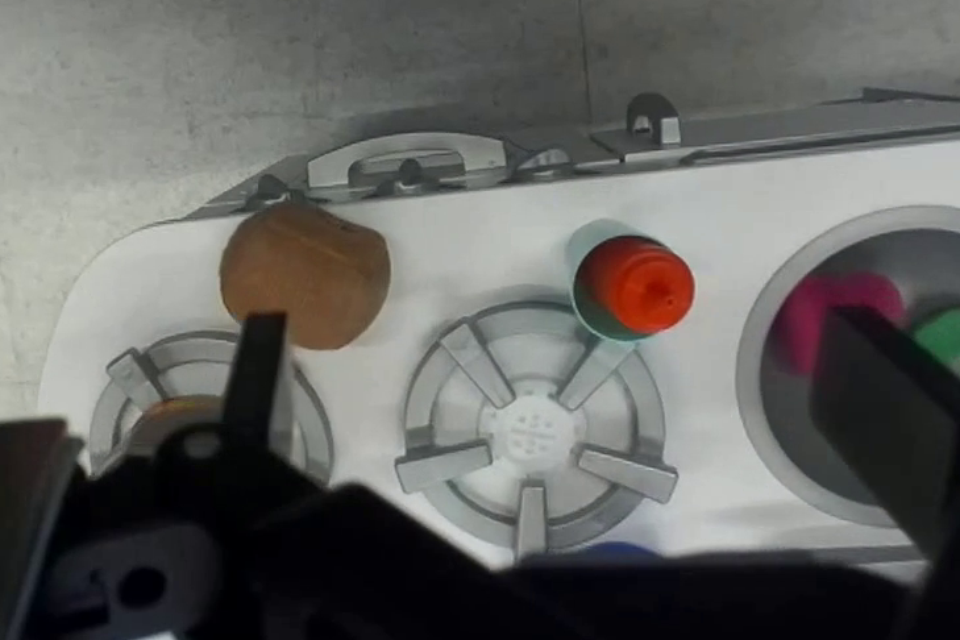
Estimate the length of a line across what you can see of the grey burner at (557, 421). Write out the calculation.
True span ~ 13.3 cm
Edges: (405, 453), (660, 401)
Span in pixels = sqrt((660 - 405)**2 + (453 - 401)**2) = 260 px
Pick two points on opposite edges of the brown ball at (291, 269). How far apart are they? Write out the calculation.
True span ~ 7.6 cm
Edges: (226, 244), (381, 305)
Span in pixels = sqrt((381 - 226)**2 + (305 - 244)**2) = 167 px
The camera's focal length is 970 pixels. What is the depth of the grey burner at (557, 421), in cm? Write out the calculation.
Distance = focal length * true span / span in pixels = 970 * 13.3 / 260 = 49.6 cm
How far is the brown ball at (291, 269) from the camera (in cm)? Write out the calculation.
Distance = focal length * true span / span in pixels = 970 * 7.6 / 167 = 44.1 cm
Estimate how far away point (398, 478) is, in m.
0.517
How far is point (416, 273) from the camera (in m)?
0.498
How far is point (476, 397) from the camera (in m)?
0.500
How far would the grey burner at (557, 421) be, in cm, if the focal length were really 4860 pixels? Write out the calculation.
Distance = focal length * true span / span in pixels = 4860 * 13.3 / 260 = 248.6 cm
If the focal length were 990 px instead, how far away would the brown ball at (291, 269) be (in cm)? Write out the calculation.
Distance = focal length * true span / span in pixels = 990 * 7.6 / 167 = 45.1 cm
